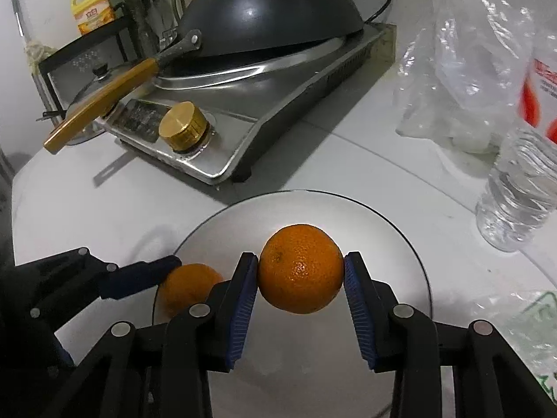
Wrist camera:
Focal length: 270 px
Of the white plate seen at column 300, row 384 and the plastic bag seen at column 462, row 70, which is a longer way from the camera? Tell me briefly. I think the plastic bag.
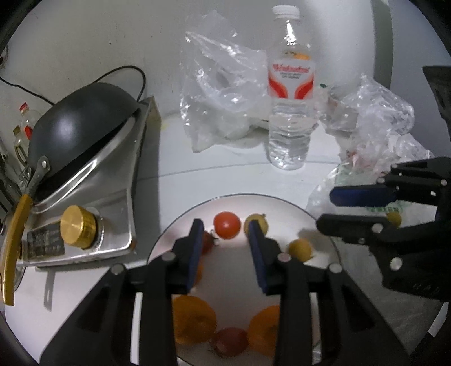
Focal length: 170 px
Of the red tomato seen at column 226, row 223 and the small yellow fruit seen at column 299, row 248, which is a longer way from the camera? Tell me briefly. I think the red tomato.
